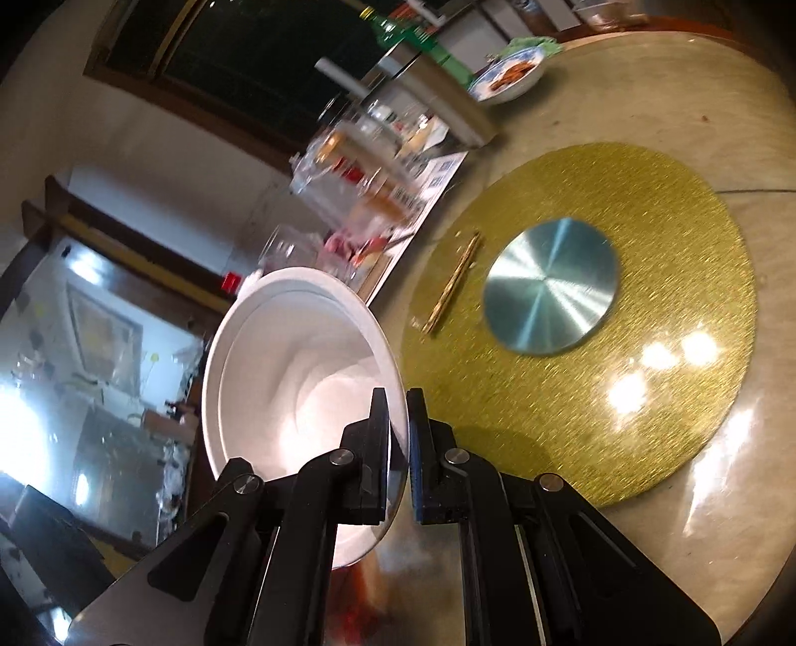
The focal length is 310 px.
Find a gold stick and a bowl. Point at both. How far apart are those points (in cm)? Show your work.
Gold stick: at (452, 283), depth ≈ 28.6 cm
Bowl: at (298, 367), depth ≈ 18.8 cm
Offset in the image plane ≈ 13.5 cm
Depth offset = 28.6 − 18.8 = 9.8 cm
Straight-line distance = √(offset in the image plane² + depth offset²) = √(13.5² + 9.8²) = 16.7 cm
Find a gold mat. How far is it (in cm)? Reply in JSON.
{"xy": [646, 306], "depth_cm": 14.0}
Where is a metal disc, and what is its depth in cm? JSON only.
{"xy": [552, 285], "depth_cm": 19.8}
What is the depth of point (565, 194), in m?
0.220
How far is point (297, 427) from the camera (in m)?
0.187
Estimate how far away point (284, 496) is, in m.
0.069
